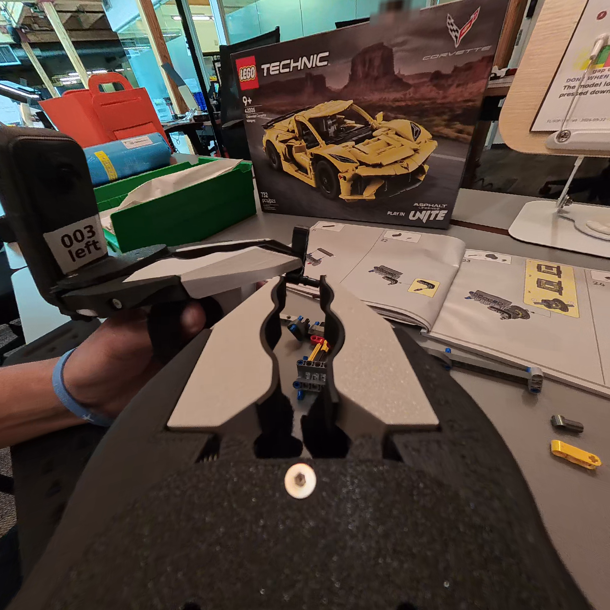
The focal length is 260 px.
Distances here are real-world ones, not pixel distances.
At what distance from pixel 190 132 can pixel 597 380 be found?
1.773 meters

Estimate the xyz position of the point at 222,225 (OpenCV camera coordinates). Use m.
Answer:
(-0.171, -0.164, 0.530)

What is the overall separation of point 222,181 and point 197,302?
0.412 meters

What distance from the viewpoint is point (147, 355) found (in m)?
0.180

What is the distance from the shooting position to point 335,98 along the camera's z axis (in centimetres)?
38.8

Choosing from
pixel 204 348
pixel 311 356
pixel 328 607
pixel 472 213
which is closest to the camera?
pixel 328 607

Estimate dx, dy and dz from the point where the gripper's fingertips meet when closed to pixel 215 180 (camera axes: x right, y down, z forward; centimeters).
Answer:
(-16.4, -21.3, 31.7)

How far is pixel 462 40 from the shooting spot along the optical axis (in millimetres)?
298

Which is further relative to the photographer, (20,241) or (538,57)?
(538,57)

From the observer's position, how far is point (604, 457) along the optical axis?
0.176 meters

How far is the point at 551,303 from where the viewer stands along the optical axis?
0.912 feet

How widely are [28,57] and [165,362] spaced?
7664 millimetres

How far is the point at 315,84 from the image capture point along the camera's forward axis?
39.0 cm

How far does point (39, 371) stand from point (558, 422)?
1.299 ft

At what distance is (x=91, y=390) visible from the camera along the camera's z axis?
179mm

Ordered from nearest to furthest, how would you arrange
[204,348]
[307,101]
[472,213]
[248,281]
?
[204,348] < [248,281] < [307,101] < [472,213]

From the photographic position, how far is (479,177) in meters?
2.383

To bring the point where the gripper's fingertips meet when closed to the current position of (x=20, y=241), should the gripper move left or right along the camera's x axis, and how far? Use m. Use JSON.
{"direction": "left", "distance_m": 0.175}

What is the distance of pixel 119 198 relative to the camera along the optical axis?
54.0 cm

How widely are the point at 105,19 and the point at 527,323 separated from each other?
27.053 feet

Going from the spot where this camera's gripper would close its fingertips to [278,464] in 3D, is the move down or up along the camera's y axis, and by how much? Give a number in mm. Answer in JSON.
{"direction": "down", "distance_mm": 48}

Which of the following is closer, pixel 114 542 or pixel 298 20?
pixel 114 542

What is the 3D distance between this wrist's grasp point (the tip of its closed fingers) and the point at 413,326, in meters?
0.183

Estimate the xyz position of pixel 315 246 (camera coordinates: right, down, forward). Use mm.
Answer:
(17, -99, 434)

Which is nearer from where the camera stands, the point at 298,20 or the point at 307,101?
the point at 307,101

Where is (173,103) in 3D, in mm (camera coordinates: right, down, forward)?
(-2235, -3443, 4364)

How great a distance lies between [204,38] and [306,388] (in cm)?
713.0
